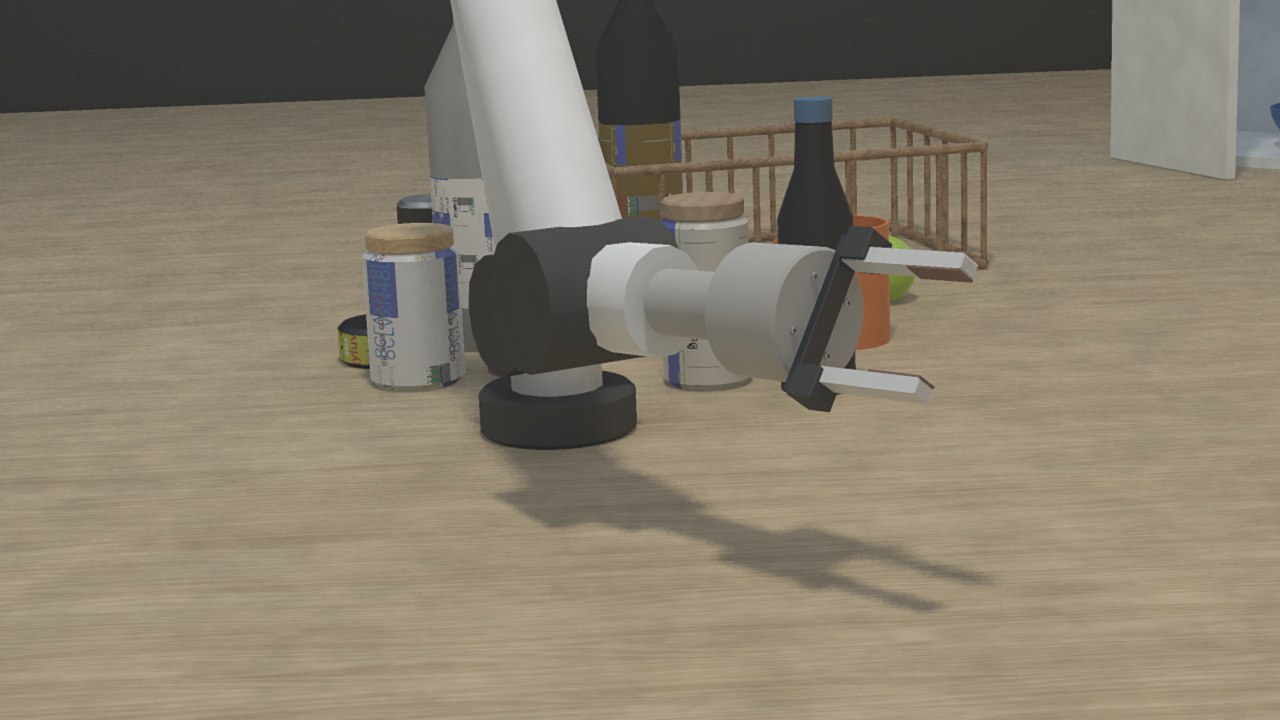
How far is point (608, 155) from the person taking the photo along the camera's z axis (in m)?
2.168

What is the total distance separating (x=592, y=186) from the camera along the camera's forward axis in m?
1.325

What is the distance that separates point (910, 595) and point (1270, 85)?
6.747 ft

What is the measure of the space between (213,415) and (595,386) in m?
0.327

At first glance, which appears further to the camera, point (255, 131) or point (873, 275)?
point (255, 131)

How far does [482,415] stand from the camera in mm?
1517

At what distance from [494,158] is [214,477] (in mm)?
306

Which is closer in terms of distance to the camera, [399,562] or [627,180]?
[399,562]

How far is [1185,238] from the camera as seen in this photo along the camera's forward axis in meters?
2.245

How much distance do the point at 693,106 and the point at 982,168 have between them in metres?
1.773

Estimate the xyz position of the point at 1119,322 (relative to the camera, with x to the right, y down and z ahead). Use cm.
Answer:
(43.0, -3.4, 183.7)

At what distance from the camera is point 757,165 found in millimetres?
2026

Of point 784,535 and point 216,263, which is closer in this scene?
point 784,535

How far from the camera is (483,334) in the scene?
4.983 ft

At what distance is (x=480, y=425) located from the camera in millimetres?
1530

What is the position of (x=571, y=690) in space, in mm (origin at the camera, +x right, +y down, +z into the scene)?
(-35, 167, 1036)

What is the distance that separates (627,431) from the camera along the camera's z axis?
1.513 metres
